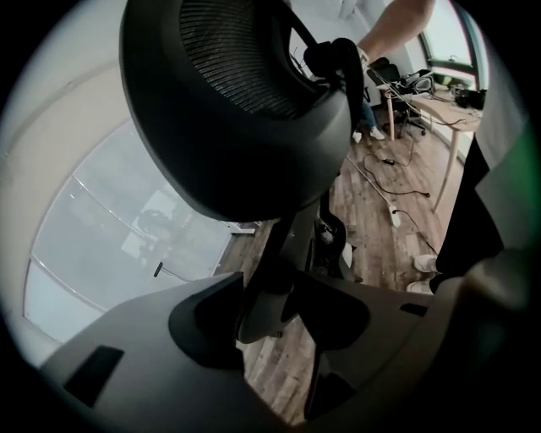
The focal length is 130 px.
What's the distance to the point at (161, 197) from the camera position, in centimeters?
137.8 centimeters from the camera.

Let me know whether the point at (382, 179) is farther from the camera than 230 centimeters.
No

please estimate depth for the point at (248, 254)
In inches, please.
The depth is 65.6 inches.

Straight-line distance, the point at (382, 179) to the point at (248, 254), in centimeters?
Close to 185.2 centimeters.

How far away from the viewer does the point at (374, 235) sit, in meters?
That's 0.893 meters.

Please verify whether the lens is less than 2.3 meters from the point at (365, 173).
Yes

